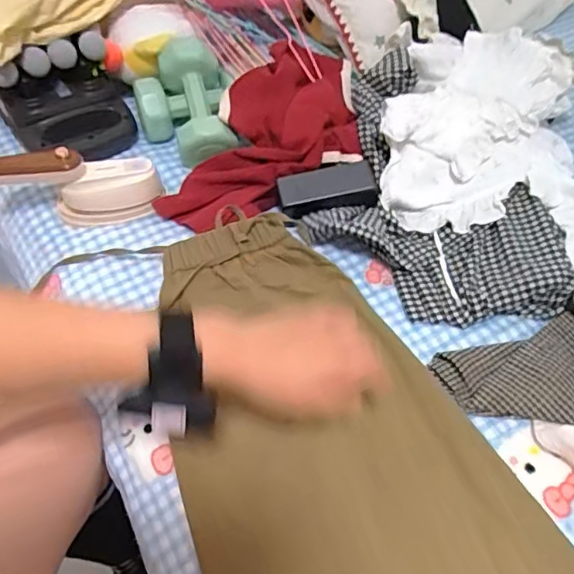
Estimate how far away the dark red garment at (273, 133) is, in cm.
74.2
